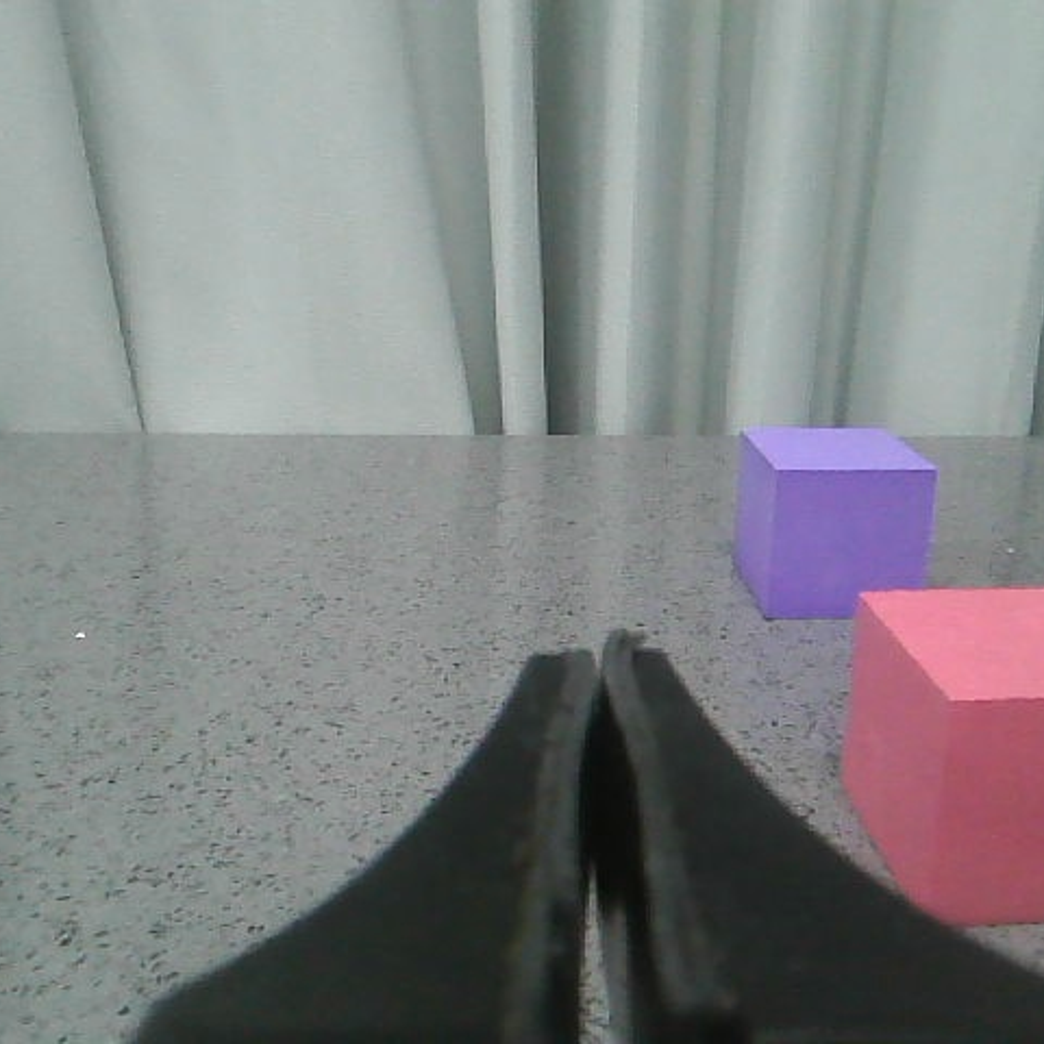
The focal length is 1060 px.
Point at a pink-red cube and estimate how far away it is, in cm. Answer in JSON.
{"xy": [1027, 751], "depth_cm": 23.6}
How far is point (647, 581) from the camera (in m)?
0.442
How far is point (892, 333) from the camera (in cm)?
68.1
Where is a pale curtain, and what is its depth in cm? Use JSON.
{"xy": [551, 207], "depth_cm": 64.7}
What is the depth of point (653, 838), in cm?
7.9
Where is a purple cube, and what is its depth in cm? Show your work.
Location: (831, 520)
Edge pixels: (736, 521), (933, 526)
Span in pixels = √((933 − 736)² + (526 − 521)²) = 197 px
Real span ≈ 8.1 cm
Depth = focal length × real span ÷ span in pixels = 1060 × 8.1 ÷ 197 = 43.6 cm
